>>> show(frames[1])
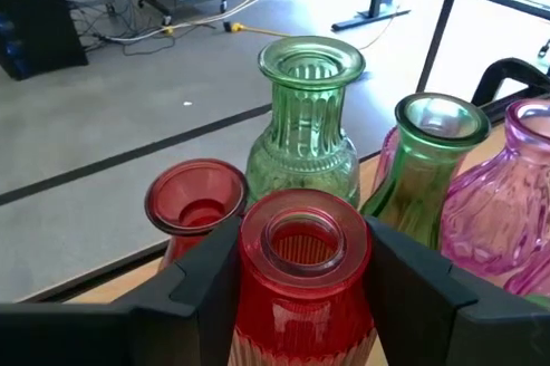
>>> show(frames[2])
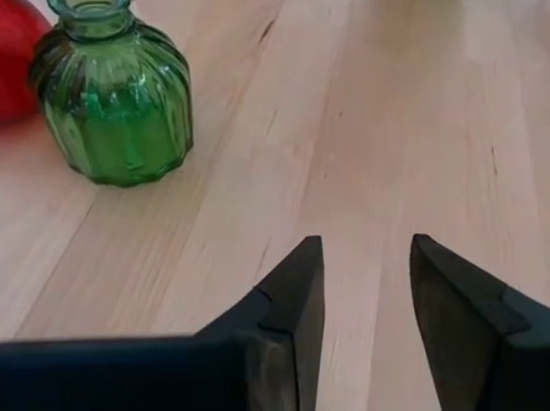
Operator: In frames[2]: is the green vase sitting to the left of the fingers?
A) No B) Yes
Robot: B
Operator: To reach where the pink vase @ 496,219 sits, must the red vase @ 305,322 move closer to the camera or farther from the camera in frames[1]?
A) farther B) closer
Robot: A
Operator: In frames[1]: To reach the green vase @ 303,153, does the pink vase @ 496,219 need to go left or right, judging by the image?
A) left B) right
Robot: A
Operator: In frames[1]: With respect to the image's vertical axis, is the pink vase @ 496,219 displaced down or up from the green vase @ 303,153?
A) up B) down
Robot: B
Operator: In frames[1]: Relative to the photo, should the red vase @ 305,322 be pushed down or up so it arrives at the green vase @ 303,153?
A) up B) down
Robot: A
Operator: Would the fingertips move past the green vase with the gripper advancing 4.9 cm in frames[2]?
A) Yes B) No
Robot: B
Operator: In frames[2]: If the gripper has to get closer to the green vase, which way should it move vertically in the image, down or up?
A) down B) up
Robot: B
